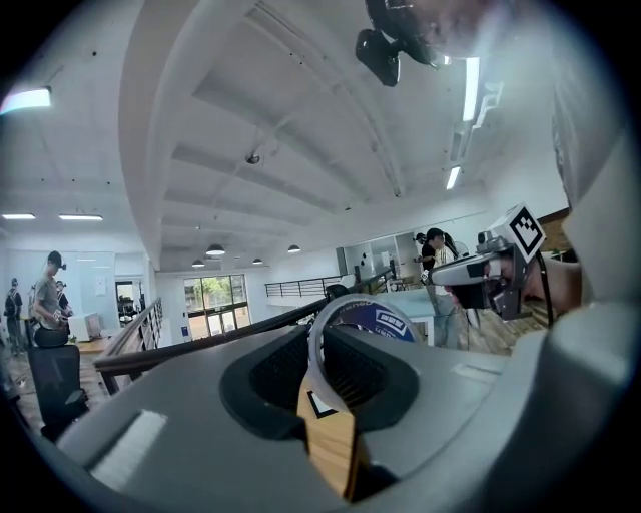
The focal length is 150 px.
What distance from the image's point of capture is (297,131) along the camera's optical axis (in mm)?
2271

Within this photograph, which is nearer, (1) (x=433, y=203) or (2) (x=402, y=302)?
(2) (x=402, y=302)

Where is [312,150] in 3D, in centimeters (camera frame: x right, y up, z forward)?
(-8.8, 218.7, 280.7)

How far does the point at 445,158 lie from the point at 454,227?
248.5cm

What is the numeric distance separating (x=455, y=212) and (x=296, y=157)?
5407 mm

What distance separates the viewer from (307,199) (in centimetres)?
483.6

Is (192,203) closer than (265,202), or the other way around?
(192,203)

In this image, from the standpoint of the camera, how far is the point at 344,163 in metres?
3.350

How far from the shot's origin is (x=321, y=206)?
541.2 cm

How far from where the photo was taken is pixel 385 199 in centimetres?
544.5

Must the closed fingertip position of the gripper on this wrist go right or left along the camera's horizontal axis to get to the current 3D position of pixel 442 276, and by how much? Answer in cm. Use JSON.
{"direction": "right", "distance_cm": 17.2}

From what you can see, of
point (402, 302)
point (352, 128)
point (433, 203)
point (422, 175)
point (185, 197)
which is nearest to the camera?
point (402, 302)

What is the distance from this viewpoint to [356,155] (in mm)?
3063

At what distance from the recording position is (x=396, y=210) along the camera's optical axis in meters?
5.182

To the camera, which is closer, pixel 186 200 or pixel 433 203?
pixel 186 200

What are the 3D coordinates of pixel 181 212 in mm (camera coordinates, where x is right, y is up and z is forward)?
(-4081, 1266, 3570)

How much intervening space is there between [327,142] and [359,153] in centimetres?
84.0

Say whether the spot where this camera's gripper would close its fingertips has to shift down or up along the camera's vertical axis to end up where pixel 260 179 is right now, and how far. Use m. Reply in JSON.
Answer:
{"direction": "up", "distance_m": 1.954}

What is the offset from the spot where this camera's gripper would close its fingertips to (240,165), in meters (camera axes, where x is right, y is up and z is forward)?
(-1.663, 1.988, 2.691)

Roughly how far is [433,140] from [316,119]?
2.564 metres

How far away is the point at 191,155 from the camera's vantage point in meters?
2.153

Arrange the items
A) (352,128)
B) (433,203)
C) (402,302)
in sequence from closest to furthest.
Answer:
(402,302) → (352,128) → (433,203)

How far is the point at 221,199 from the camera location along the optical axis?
389.7 centimetres

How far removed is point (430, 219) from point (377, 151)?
11.559 ft

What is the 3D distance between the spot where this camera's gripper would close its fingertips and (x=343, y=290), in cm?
119.0

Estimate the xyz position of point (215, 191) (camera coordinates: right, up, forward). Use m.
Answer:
(-2.742, 1.707, 3.475)

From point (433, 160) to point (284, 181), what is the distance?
4059mm
